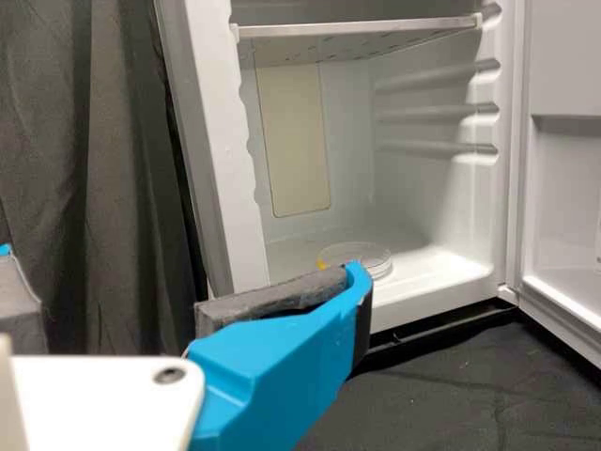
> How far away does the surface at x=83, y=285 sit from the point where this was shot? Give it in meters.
0.708
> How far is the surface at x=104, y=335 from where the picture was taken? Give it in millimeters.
732
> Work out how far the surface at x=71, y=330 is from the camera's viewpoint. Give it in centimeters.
72.3
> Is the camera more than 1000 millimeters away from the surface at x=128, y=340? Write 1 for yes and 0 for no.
0
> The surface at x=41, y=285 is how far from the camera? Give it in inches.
26.6
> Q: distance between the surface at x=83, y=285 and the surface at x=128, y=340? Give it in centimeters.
12.1
